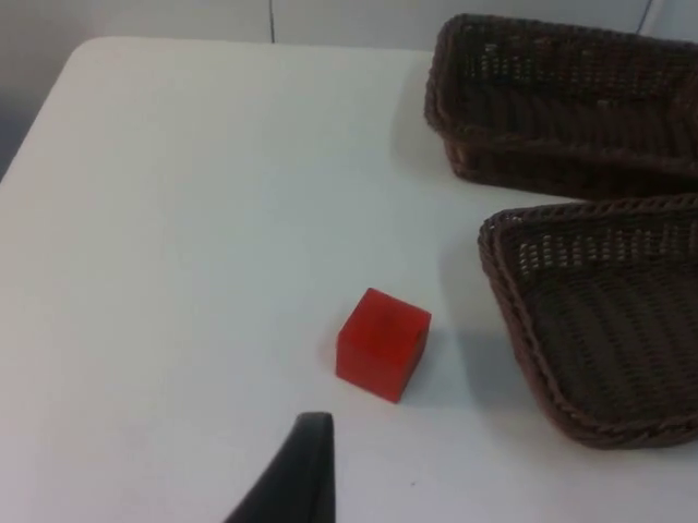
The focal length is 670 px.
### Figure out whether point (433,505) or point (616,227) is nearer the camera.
point (433,505)

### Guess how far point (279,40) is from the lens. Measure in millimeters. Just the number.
745

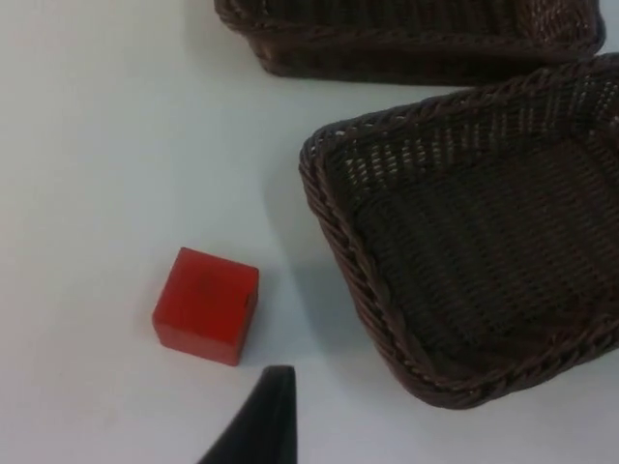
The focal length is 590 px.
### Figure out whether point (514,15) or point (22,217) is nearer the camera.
point (22,217)

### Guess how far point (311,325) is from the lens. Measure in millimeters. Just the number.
387

